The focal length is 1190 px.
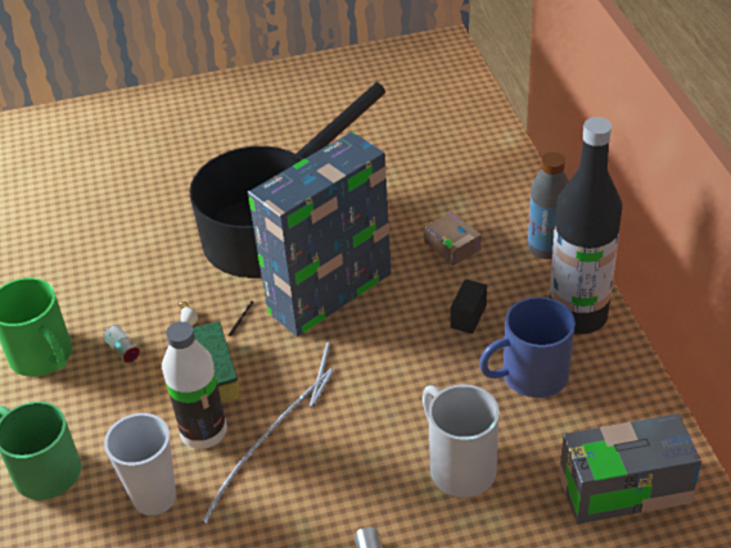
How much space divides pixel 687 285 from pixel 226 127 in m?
0.732

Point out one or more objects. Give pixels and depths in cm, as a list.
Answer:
- mug (32,436): 139.6 cm
- battery (121,343): 149.4 cm
- box (628,469): 125.4 cm

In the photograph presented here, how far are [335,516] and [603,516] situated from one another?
11.56 inches

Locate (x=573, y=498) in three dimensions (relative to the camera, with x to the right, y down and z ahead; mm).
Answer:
(227, 245, 1294)

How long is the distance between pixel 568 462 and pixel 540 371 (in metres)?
0.139

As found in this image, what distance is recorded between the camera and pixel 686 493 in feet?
4.250

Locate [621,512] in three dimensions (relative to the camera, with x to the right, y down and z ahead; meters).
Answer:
(0.279, 0.261, 1.299)

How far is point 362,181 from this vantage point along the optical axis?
1446 mm

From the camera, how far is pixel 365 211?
1.480 m

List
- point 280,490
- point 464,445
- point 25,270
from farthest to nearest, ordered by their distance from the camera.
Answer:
point 25,270
point 280,490
point 464,445

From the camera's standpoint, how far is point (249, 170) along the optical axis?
1677 mm

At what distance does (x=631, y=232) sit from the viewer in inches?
71.93

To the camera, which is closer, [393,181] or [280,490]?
[280,490]

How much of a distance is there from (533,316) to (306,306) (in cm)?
28.5

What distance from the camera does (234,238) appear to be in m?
1.549

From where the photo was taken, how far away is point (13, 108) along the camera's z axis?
1.906 m

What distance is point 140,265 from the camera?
1.632 meters

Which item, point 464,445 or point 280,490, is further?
point 280,490
